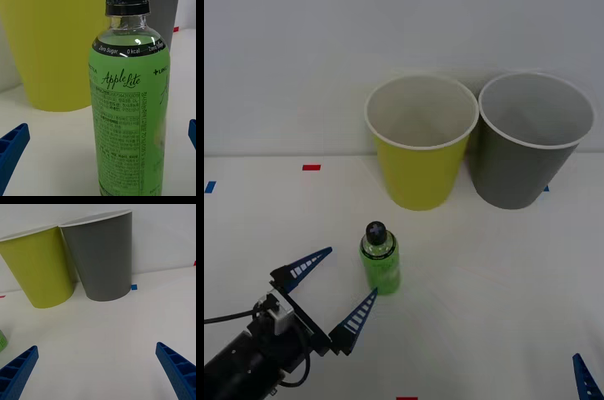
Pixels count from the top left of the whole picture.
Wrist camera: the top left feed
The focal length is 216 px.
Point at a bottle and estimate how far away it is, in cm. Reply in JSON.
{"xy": [129, 109], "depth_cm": 15.1}
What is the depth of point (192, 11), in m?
0.858
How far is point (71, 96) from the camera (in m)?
0.356
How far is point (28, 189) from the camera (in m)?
0.234
